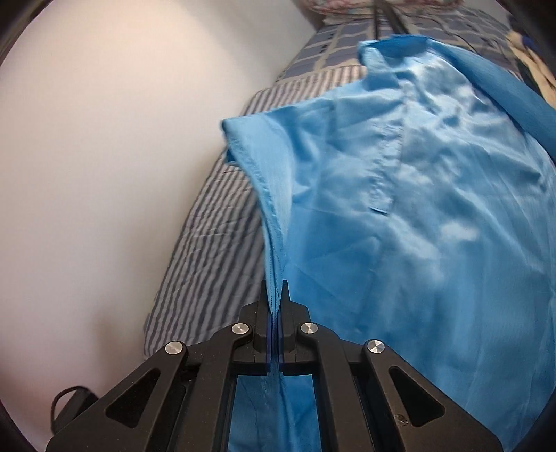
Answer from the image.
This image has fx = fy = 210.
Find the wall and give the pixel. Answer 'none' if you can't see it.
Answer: column 104, row 156
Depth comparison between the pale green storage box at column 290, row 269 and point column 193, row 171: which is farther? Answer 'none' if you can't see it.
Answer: none
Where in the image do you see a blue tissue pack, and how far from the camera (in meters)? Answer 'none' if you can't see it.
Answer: none
